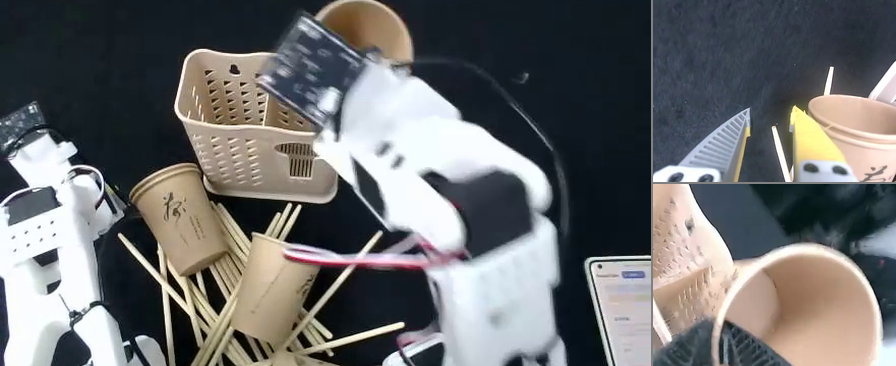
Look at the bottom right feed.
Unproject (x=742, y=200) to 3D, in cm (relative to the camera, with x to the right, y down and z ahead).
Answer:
(-5.1, -12.1, 47.0)

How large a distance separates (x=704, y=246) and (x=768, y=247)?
21.7cm

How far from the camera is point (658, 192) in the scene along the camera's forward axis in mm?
242

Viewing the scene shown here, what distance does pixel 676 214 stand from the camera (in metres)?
0.260

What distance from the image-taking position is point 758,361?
104 millimetres

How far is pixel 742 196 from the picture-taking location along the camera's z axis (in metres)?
0.472

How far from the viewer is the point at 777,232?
1.601 feet

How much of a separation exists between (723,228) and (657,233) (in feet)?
0.490

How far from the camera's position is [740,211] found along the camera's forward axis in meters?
0.460

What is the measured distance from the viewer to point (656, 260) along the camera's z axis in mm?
315

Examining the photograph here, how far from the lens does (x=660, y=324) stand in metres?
0.190

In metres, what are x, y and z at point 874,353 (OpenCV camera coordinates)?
(0.055, 0.044, 0.169)

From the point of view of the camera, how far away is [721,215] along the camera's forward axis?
1.429ft

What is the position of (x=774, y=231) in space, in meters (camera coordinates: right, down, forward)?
(-0.001, -0.072, 0.484)
